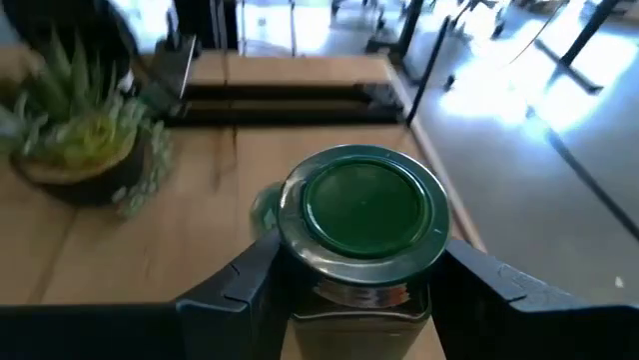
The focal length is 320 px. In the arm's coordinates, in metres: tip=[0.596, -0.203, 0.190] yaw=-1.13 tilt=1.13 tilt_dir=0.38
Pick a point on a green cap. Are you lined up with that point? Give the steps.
Green cap: at (366, 206)
Where the gripper would land if it went straight down: (356, 235)
Gap right in the image ≈ -0.004 m
Gap up in the image ≈ -0.010 m, ignoring height (the point only appears above the landing spot because of the viewpoint)
Image right, in the arm's axes = (cos(yaw), sin(yaw)) = (cos(-1.13), sin(-1.13)) = (0.427, -0.904)
Image up, in the arm's axes = (-sin(yaw), cos(yaw)) = (0.904, 0.427)
Move = gap right · image right + gap up · image up = -0.004 · (0.427, -0.904) + (-0.010) · (0.904, 0.427) = (-0.011, -0.001) m
Target = tip + move = (0.596, -0.203) + (-0.011, -0.001) = (0.585, -0.204) m
Distance to move = √((-0.011)² + (-0.001)²) = 0.011 m
Lined up (within 0.02 m)? 0.011 < 0.02, so yes
